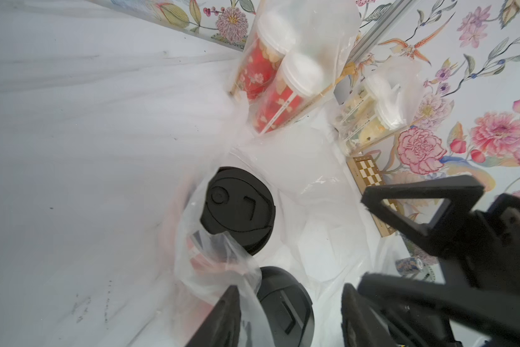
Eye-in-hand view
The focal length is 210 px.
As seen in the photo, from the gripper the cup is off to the right.
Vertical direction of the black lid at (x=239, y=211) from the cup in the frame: down
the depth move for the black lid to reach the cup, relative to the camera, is farther
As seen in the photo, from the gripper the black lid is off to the left.
